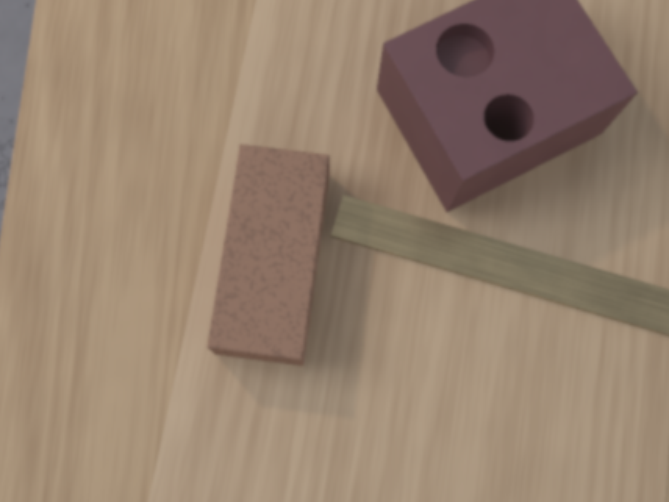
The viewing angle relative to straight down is 13°.
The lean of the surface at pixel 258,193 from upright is 90°.
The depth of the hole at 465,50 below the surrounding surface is 0.6 in.
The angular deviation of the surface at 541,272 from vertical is 90°.
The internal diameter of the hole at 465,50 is 1.3 in.
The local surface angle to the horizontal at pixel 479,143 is 0°.
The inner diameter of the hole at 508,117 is 1.1 in.
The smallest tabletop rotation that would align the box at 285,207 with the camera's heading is 5°.
